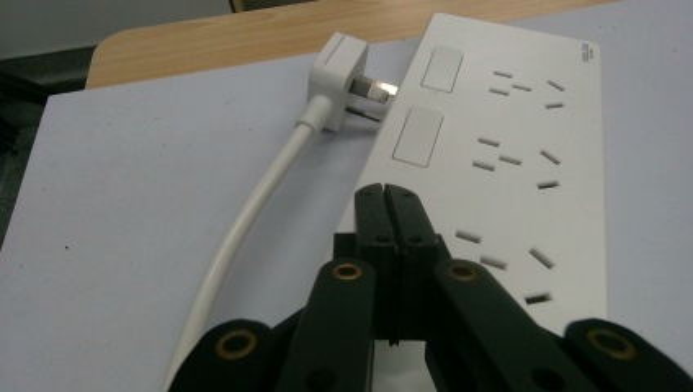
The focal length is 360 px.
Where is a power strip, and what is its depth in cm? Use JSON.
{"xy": [489, 141], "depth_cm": 14.0}
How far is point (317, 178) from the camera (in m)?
0.163
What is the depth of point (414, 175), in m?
0.131
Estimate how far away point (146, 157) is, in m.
0.169
